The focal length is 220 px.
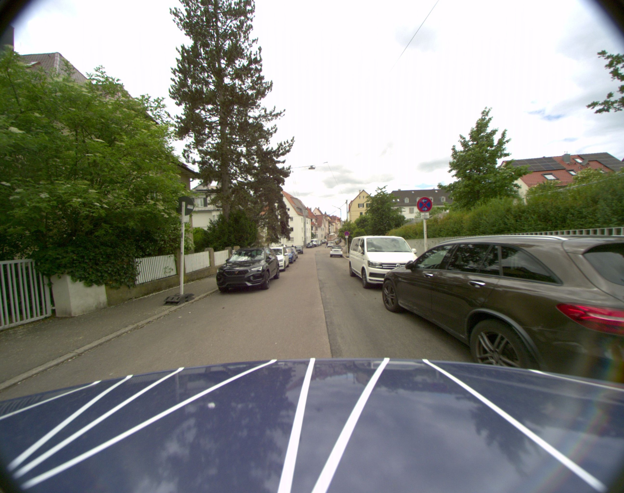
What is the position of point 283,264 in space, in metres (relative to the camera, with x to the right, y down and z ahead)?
(-1.86, 0.98, 13.64)

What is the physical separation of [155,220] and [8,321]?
323cm

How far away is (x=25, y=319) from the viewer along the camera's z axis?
4680 mm

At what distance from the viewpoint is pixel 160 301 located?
7152mm

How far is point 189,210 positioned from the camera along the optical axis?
6496 mm

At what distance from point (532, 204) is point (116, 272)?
1187 cm

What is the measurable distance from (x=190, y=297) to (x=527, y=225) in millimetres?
10716

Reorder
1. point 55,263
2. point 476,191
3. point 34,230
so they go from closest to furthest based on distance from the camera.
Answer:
point 34,230, point 55,263, point 476,191

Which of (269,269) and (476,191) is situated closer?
(269,269)

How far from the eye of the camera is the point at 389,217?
137 feet

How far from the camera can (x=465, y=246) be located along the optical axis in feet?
28.0

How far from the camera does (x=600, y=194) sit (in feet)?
15.4

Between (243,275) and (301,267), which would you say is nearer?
(243,275)

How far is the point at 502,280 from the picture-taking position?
2.37 metres

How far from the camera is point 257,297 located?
301 inches

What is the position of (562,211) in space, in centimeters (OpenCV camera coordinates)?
(594, -90, 521)

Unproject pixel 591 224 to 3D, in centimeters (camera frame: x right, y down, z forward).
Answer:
(593, -51, 466)

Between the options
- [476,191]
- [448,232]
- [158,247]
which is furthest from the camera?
[476,191]

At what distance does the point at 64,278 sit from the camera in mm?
4980

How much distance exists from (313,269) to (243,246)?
6355mm

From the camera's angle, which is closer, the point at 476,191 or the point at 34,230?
the point at 34,230

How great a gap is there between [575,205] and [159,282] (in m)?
12.5

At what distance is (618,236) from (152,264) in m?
12.2
